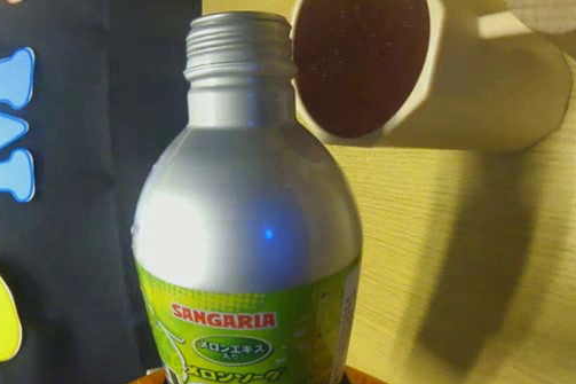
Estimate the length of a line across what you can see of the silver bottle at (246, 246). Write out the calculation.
True size ≈ 5.7 cm
Opposite edges: (141, 274), (359, 218)
Apparent size = √((359 - 141)² + (274 - 218)²) = 225 px
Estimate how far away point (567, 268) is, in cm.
14.5
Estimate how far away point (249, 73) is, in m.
0.082
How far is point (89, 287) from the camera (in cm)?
70.7
